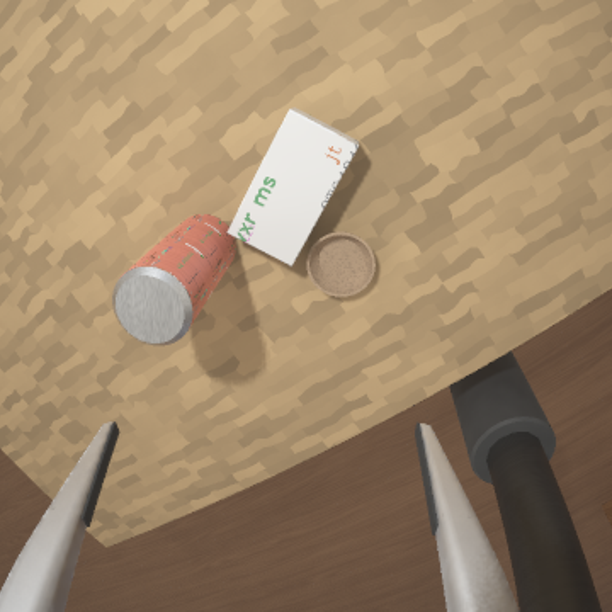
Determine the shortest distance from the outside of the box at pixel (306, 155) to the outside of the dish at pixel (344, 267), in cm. ~0.8 cm
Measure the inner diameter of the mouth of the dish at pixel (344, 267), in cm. ~5.0 cm
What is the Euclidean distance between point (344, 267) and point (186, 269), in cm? ~15.1 cm
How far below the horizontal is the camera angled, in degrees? ~65°
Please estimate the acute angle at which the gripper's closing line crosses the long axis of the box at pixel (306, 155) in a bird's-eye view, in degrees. ~61°
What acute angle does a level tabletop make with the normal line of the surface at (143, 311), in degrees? ~90°
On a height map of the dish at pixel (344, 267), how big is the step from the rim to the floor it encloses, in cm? ~1.3 cm
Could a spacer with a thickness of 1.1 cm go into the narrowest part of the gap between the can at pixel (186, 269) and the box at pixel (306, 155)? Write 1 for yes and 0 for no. 0
